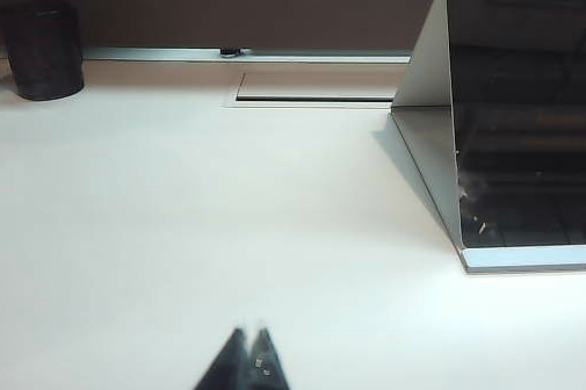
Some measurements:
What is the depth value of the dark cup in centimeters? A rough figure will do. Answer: About 57 cm.
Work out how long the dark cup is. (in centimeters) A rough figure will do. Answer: It measures roughly 11 cm.
